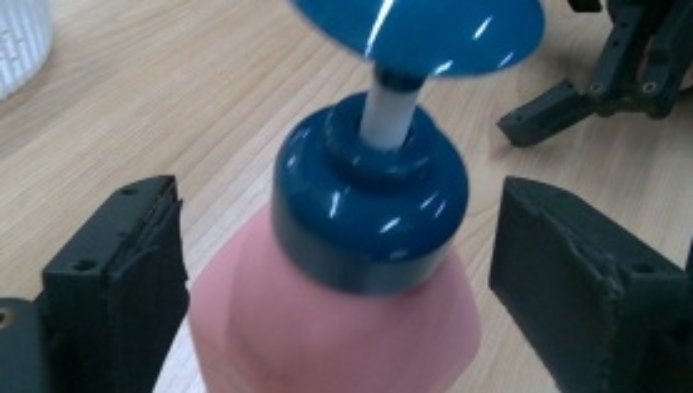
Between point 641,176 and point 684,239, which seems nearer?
point 684,239

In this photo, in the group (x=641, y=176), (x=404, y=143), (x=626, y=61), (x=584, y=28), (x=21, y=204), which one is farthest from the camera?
(x=584, y=28)

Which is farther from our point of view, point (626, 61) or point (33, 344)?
point (626, 61)

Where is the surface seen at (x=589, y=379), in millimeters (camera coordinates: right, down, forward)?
(37, 28, 84)

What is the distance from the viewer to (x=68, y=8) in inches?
12.71

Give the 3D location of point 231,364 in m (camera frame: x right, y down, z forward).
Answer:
(-0.029, 0.042, 0.133)

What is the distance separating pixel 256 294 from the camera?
0.389 feet

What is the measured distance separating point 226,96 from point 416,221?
0.713 ft

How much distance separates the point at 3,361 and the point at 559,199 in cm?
9.1

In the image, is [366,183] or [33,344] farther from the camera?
[366,183]

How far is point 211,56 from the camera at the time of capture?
0.313 metres

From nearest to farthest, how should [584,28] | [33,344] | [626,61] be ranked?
1. [33,344]
2. [626,61]
3. [584,28]

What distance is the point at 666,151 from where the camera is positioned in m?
0.317

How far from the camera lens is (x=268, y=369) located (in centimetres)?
12.1

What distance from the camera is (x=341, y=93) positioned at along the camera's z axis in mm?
309

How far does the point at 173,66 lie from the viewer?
304mm

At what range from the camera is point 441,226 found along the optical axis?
104 mm

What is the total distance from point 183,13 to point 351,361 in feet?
0.928

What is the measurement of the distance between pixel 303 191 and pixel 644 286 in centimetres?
5.3

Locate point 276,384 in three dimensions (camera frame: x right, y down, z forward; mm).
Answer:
(-16, 43, 121)

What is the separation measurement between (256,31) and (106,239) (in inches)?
10.85

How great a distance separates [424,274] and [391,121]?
0.033 meters

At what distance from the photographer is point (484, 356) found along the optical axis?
22.3 cm
